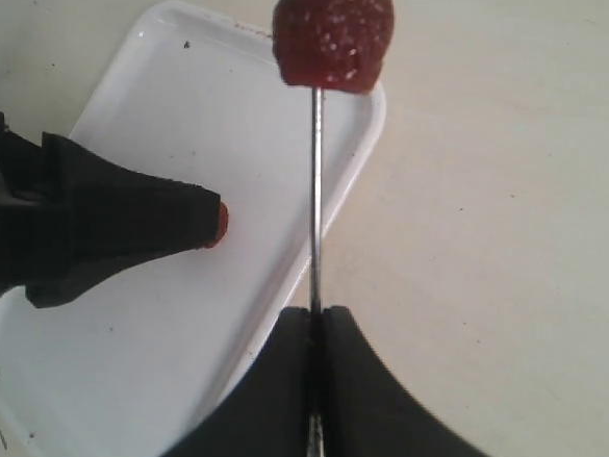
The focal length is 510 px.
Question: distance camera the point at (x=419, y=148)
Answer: 23.1 centimeters

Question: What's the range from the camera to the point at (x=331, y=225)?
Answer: 24.2 centimeters

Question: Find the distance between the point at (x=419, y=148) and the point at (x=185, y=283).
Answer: 13.7 centimeters

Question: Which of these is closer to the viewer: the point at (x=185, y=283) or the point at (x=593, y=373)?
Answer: The point at (x=593, y=373)

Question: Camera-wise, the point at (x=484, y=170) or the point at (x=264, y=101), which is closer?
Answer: The point at (x=484, y=170)

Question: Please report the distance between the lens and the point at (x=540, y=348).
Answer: 19.3 centimeters

